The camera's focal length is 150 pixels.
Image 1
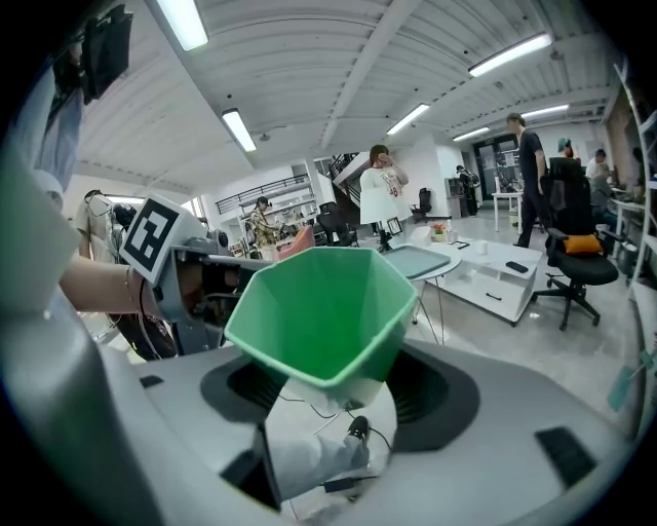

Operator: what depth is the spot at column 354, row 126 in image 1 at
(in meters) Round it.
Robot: 2.9 meters.
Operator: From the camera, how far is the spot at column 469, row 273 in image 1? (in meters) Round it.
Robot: 1.4 meters.
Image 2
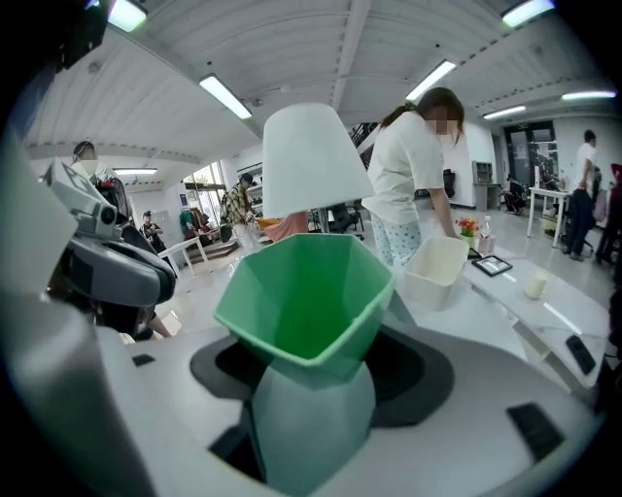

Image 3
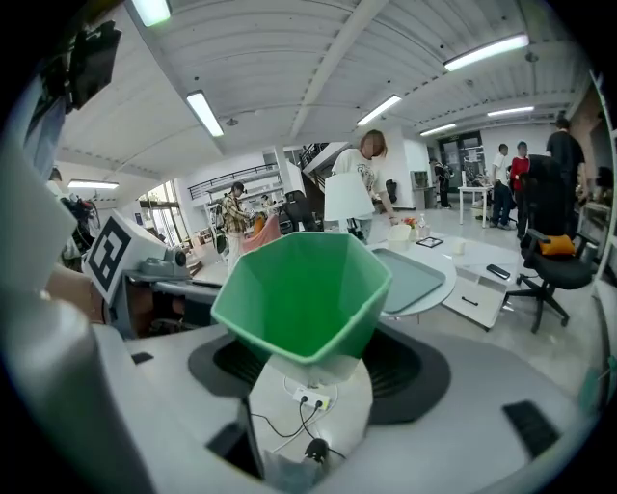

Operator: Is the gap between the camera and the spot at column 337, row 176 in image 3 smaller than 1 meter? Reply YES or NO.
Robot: YES.
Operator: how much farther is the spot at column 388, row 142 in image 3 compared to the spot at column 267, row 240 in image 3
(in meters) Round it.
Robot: 1.7 meters.
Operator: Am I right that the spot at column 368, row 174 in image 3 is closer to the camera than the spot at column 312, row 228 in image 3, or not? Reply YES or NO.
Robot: YES.
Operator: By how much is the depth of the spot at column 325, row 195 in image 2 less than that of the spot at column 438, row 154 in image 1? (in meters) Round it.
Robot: 3.5 meters.
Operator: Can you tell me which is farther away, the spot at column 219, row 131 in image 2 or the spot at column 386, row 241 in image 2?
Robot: The spot at column 219, row 131 in image 2.
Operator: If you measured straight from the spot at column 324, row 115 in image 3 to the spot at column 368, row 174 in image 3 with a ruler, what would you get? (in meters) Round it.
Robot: 2.9 meters.
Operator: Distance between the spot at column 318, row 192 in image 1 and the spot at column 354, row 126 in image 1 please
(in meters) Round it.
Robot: 1.9 meters.
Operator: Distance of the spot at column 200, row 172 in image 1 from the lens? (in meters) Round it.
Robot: 2.6 meters.
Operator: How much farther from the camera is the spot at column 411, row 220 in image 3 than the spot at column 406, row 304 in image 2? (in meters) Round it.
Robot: 1.0 meters.
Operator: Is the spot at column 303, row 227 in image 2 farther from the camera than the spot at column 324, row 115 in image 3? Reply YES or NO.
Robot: NO.
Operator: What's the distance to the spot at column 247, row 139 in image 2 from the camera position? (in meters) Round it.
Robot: 3.1 meters.
